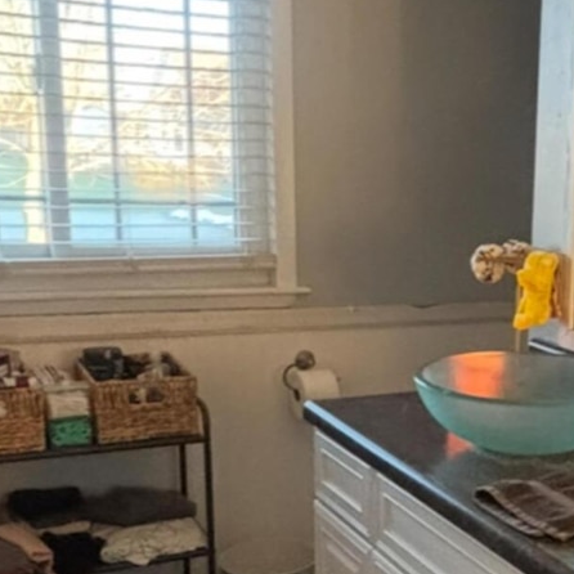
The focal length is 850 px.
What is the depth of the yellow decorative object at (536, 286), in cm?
179.9
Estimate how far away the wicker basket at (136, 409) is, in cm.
198.4
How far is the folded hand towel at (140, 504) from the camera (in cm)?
207.8
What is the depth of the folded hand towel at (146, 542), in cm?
199.4
